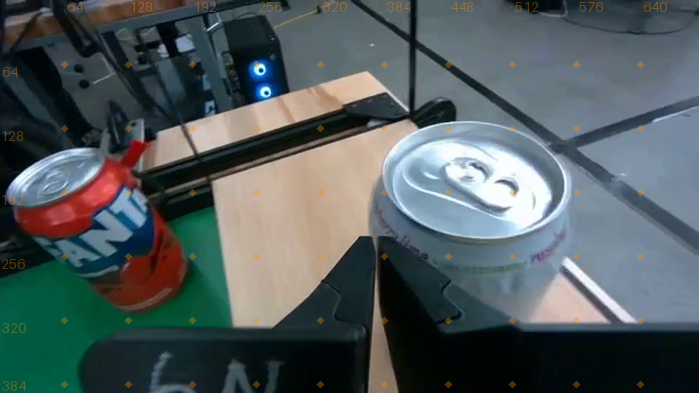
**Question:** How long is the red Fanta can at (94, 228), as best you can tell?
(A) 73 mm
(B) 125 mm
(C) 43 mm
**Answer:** B

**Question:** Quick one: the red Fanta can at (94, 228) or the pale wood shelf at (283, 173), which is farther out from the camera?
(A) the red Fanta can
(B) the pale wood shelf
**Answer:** B

